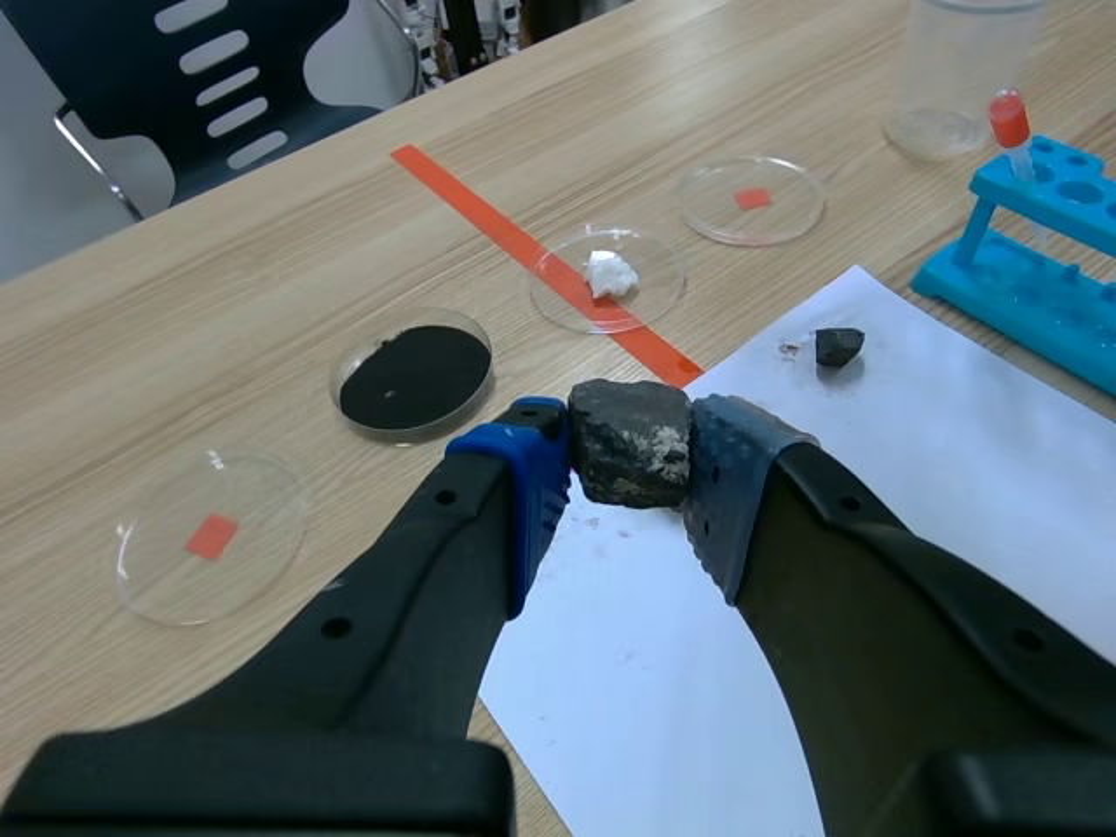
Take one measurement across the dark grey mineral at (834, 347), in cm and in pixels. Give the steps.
True size ≈ 2.0 cm
Edge pixels: (816, 347), (860, 347)
Apparent size = 860 − 816 = 44 px
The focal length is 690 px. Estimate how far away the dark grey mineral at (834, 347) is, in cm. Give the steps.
Depth = focal length × true size ÷ apparent size = 690 × 2.0 ÷ 44 = 31.4 cm
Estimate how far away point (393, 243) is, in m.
0.45
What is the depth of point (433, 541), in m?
0.09
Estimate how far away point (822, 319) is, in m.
0.37
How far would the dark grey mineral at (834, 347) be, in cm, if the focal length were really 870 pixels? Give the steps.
Depth = focal length × true size ÷ apparent size = 870 × 2.0 ÷ 44 = 39.5 cm
